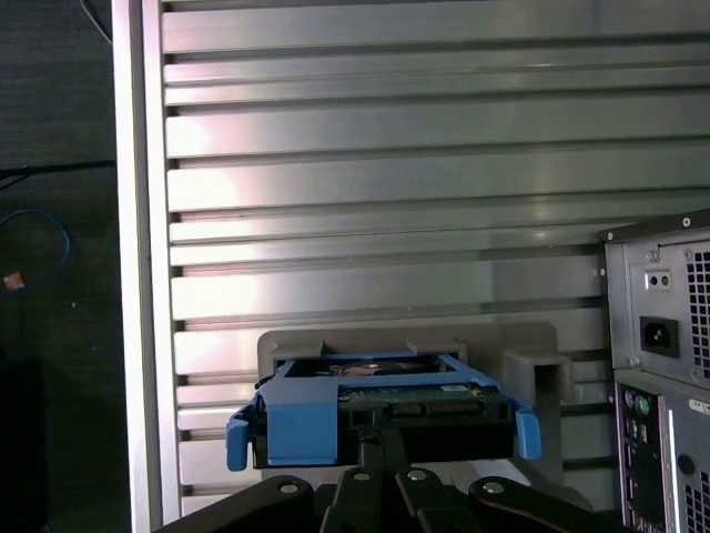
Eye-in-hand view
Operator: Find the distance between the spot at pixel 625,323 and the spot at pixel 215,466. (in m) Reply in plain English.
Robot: Just about 0.313 meters.
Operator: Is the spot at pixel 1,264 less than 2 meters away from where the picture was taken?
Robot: yes
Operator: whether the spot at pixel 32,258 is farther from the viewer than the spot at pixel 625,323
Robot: yes
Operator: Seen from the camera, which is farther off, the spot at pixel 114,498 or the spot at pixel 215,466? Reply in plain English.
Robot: The farther one is the spot at pixel 114,498.
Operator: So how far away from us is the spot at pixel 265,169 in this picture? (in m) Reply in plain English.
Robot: Its depth is about 0.324 meters.
